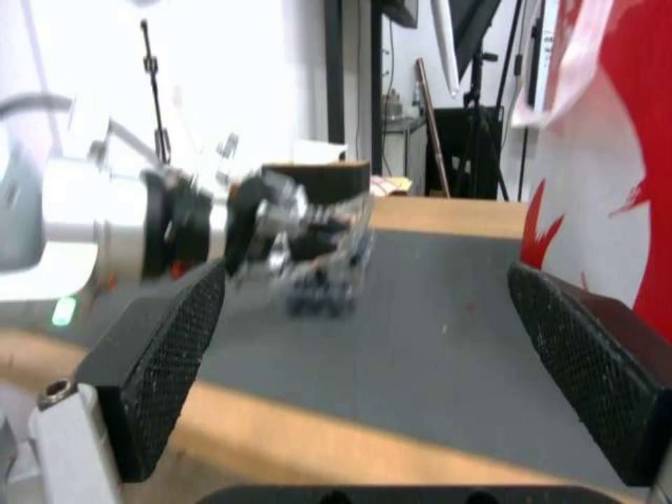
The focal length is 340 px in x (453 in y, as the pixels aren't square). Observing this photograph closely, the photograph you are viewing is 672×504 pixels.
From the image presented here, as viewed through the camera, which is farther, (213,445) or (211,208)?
(211,208)

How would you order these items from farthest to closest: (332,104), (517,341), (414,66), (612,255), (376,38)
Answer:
(414,66) → (376,38) → (332,104) → (517,341) → (612,255)

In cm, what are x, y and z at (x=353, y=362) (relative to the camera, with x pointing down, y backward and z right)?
(7.6, -31.6, 1.6)

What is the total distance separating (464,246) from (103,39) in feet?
3.71

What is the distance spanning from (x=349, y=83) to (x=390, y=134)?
74.6cm

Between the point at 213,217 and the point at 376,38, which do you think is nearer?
the point at 213,217

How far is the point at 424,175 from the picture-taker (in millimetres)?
2683

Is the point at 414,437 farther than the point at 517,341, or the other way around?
the point at 517,341

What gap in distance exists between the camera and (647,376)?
0.07 metres

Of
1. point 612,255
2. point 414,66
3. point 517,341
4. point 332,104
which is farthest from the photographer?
point 414,66

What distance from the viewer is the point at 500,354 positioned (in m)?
0.32

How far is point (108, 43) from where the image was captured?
3.340 ft

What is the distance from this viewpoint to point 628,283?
9.81 inches

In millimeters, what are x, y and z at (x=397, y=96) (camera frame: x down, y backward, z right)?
(-656, -1897, 338)

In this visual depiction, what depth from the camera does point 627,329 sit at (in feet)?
0.27

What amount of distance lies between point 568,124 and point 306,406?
0.993ft

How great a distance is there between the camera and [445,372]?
0.30 metres

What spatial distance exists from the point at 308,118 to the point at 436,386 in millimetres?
836

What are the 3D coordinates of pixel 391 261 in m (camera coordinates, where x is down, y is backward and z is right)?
(0.009, -0.503, 0.081)

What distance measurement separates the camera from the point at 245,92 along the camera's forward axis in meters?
0.90

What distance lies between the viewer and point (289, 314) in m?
0.39

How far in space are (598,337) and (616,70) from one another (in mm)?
249

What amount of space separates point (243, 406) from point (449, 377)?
6.90 inches
